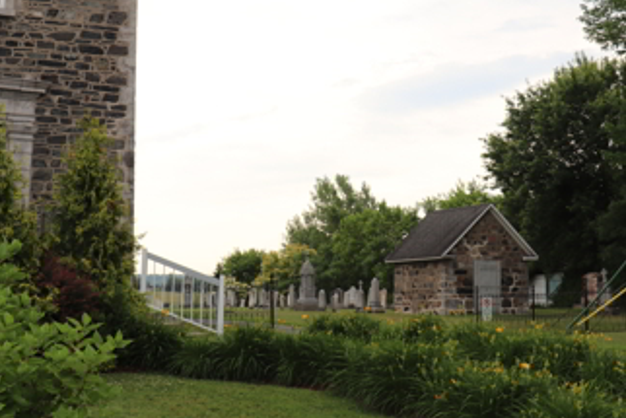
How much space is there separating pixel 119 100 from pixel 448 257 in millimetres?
20183

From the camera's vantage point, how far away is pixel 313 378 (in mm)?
11795

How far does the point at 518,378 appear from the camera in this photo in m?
8.52

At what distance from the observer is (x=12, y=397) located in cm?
418

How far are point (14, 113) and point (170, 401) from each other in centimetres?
659

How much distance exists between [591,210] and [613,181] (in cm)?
161

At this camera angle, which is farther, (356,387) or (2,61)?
(2,61)

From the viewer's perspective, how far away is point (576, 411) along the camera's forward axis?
7541 millimetres

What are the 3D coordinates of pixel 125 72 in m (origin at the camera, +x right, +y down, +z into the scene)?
(-3.12, -2.27, 15.53)

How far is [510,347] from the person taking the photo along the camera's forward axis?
35.1ft

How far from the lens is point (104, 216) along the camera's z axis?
1391 cm

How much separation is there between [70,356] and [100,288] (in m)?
9.53

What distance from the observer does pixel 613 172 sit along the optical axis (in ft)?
131

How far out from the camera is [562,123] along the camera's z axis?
40.9 meters

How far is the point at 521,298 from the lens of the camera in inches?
1368

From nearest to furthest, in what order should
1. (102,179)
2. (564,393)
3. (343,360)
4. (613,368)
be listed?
(564,393), (613,368), (343,360), (102,179)

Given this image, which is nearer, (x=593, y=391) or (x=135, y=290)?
(x=593, y=391)

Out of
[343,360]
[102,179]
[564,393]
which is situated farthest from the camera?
[102,179]

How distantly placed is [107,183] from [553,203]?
1203 inches

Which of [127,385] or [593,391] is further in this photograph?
[127,385]

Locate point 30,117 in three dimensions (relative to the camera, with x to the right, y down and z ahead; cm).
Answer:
(-450, -146, 1491)

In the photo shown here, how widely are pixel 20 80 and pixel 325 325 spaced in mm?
6209

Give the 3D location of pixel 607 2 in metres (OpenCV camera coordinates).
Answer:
(10.59, -7.40, 32.73)
